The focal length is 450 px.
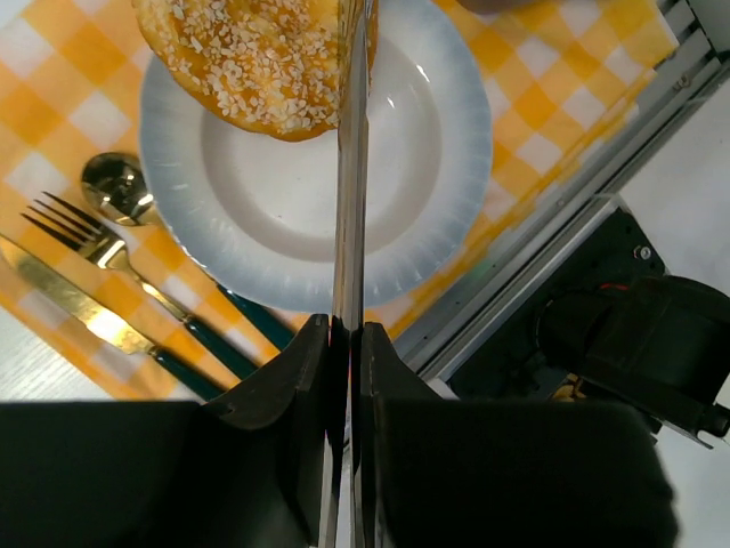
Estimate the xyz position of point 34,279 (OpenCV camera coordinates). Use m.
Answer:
(-0.200, 0.001, 0.268)

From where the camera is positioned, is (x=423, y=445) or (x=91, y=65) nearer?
(x=423, y=445)

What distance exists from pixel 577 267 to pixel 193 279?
286mm

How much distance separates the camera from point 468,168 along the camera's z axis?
286mm

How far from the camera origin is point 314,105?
0.630ft

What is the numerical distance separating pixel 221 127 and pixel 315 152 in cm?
5.9

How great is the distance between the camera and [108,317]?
0.279m

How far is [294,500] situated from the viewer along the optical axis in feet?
0.258

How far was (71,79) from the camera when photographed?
0.252 meters

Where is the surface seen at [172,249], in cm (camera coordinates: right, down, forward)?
(-12.2, -1.8, 28.3)

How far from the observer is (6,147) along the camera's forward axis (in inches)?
9.88

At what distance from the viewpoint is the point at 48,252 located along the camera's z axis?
26.7 cm

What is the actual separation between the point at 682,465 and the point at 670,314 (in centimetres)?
27.4

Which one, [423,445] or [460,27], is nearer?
[423,445]

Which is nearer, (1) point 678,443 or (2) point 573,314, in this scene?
(2) point 573,314

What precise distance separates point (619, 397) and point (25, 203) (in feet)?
1.157

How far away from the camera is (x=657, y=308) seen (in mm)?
234

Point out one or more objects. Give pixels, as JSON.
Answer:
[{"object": "thin metal strip", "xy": [351, 171]}]
